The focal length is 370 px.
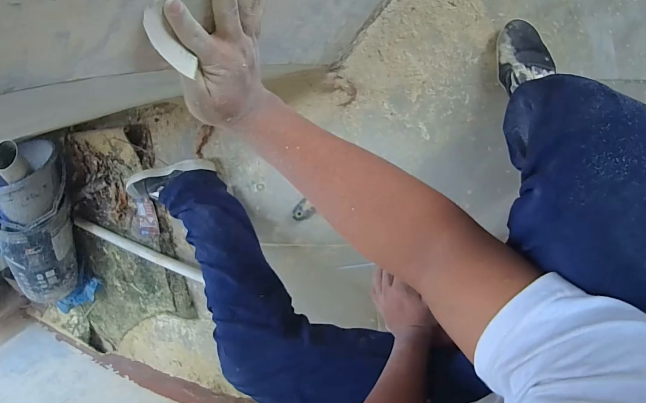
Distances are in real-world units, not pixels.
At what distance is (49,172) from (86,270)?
1.432 feet

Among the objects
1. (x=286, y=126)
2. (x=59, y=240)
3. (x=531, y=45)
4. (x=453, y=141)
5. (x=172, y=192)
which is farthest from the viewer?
(x=59, y=240)

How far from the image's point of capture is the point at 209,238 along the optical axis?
71.6cm

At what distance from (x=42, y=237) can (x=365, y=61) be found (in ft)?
3.339

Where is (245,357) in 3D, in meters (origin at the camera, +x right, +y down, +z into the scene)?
(-0.130, 0.260, 0.573)

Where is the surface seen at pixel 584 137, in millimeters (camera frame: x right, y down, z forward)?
(144, -34, 167)

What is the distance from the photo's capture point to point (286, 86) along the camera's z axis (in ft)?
2.301

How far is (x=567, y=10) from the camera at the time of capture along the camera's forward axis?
47.6 cm

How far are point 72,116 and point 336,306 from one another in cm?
93.8

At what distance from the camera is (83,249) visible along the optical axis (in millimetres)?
1151

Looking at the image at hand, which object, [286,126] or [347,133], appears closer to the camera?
[286,126]

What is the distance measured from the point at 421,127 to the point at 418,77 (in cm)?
9.3

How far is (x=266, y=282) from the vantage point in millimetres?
658

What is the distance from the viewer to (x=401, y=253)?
0.301 m

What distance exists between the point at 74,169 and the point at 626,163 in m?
1.249

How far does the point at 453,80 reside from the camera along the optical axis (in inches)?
23.54

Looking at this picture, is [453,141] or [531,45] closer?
[531,45]

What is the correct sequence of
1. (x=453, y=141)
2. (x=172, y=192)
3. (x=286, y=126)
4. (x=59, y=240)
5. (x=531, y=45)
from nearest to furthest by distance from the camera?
(x=286, y=126), (x=531, y=45), (x=453, y=141), (x=172, y=192), (x=59, y=240)

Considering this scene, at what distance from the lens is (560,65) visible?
1.699 ft

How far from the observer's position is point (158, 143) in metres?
0.872

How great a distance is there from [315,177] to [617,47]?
0.598 meters

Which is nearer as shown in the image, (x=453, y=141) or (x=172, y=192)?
(x=453, y=141)

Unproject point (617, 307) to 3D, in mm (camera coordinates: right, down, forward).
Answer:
(155, 60, 147)
